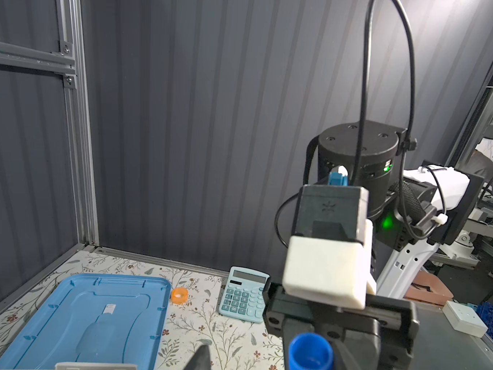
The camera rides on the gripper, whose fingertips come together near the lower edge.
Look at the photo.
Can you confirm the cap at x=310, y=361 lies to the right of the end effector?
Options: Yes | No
Yes
